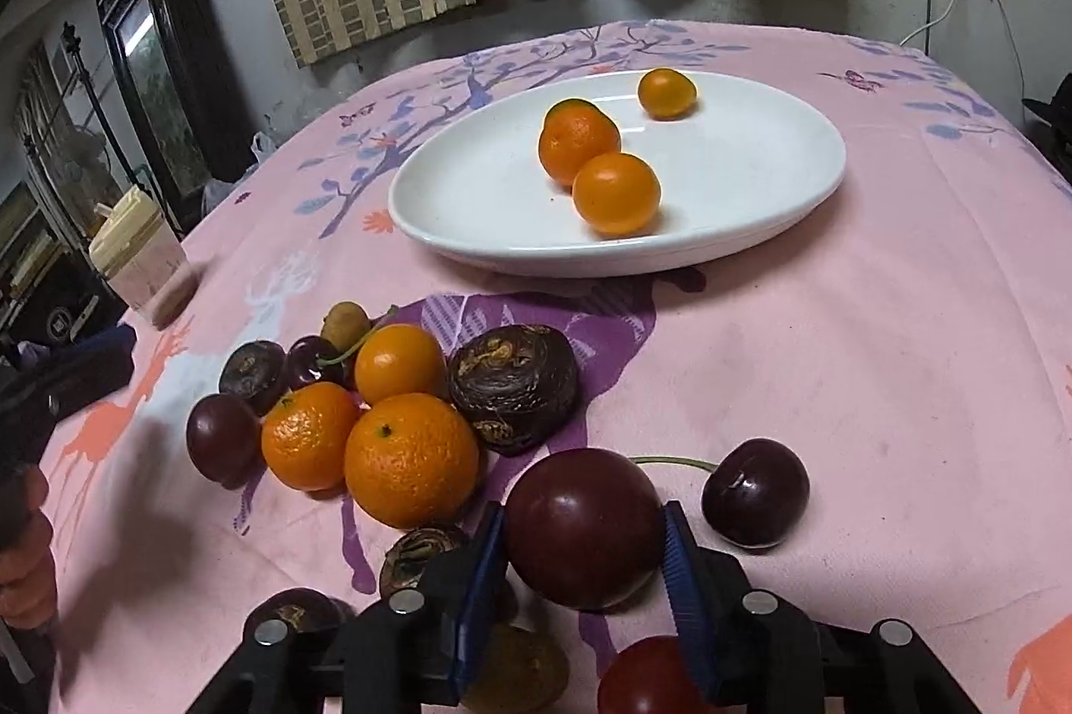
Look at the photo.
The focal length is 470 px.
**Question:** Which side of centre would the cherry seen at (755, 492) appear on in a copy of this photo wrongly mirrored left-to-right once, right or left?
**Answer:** left

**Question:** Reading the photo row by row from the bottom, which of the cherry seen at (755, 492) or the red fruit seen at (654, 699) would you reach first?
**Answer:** the red fruit

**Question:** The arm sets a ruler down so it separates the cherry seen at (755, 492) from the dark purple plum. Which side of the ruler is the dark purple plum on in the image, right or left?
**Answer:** left

